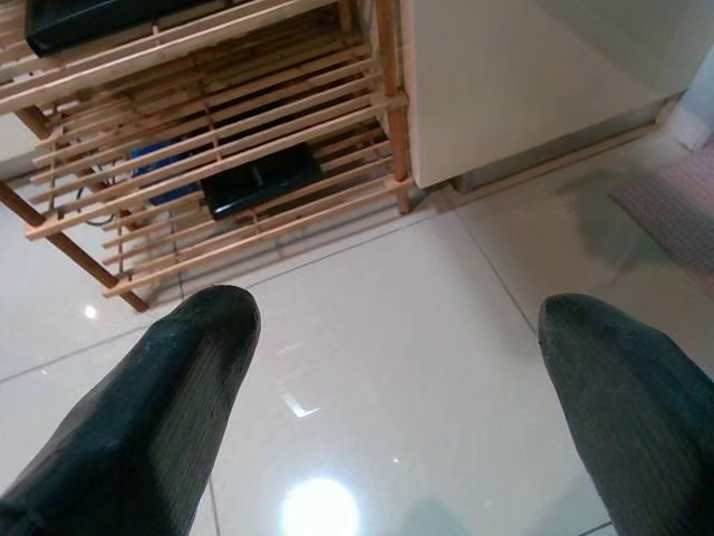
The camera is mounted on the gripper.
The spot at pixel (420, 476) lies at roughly 65.0 centimeters from the camera.
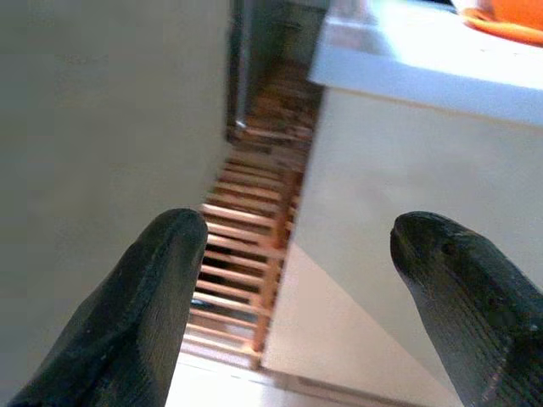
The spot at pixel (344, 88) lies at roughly 32.4 centimeters from the camera.
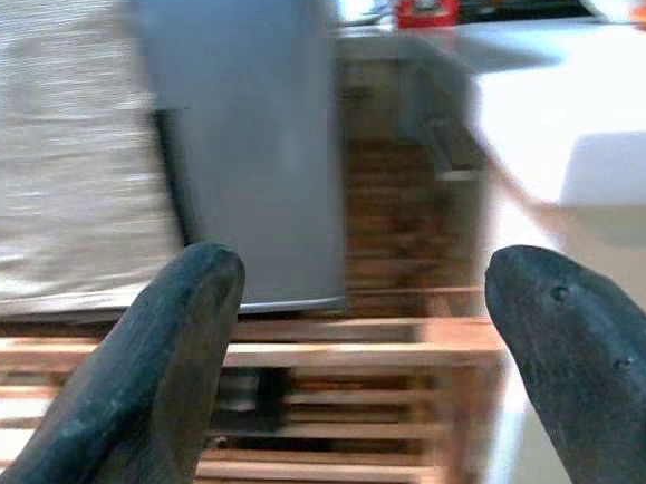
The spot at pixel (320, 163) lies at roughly 27.0 centimeters from the camera.
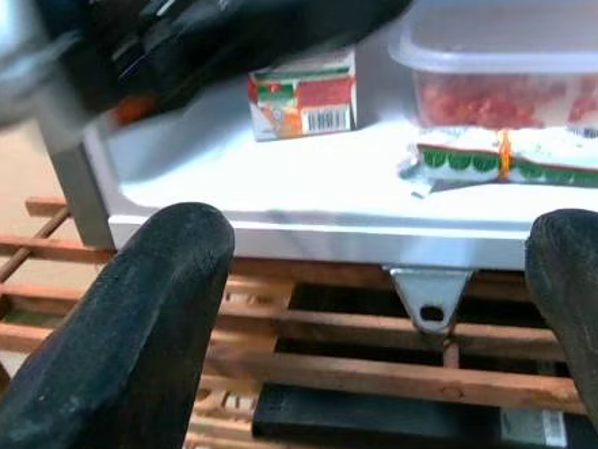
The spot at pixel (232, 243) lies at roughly 10.5 centimeters from the camera.
